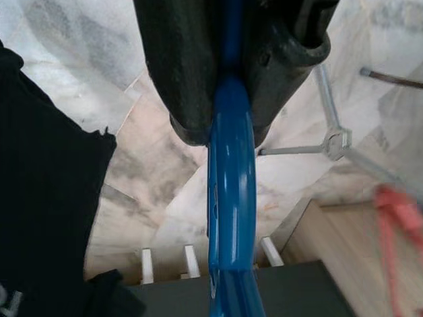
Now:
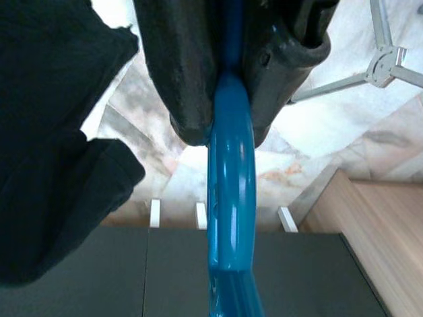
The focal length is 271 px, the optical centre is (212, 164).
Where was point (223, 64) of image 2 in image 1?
on the gripper
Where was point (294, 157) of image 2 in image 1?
[270, 196]
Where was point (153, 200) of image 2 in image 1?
[144, 250]
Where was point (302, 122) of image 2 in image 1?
[274, 167]
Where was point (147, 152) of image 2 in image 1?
[133, 211]
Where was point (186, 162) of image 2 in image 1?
[172, 214]
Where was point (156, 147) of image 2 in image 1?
[142, 206]
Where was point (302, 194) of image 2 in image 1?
[281, 224]
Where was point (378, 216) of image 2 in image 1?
[349, 244]
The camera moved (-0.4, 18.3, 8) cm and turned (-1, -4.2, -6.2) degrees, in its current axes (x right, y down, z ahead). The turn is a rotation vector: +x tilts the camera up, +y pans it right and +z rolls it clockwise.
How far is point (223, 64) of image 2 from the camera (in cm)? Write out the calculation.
Same point in image 1: it moves with the camera, so can't triangulate
Depth ≈ 6.7 cm
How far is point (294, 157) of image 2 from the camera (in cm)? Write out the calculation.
Same point in image 1: (270, 196)
Lens distortion: small
With the camera's turn undone = (270, 196) rotated by (1, 4.2, 6.2) degrees = (287, 199)
Parallax in y = 199 − 157 = 42 px
Pixels from centre = 199 − 164 = 35 px
Depth = (focal length × move down − pixels from centre × move ahead) / parallax = (271 × 18.3 − 35 × 8) / 42 = (4959.3 − 280) / 42 = 4679.3 / 42 = 111.4 cm
